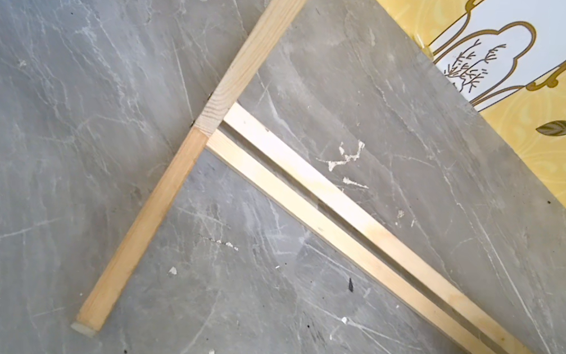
How far from the camera would you say the surface at 245,187 is?
[a] 13 centimeters
[b] 27 centimeters
[c] 18 centimeters
[d] 39 centimeters
Answer: b
How far away does the surface at 439,19 sit from the point where this was shot?
[a] 106 centimeters
[b] 53 centimeters
Answer: b
Looking at this photo, what's the depth of the surface at 530,106?
[a] 56 centimeters
[b] 115 centimeters
Answer: a
Of the surface at 110,39 and the surface at 195,312, which has the smaller depth?
[a] the surface at 195,312
[b] the surface at 110,39
Answer: a
Please report the distance between the lens and the surface at 288,251.
[a] 13 centimeters
[b] 26 centimeters
Answer: b
Can you tell how far the surface at 454,47 is from the camera?
[a] 37 centimeters
[b] 54 centimeters
Answer: b
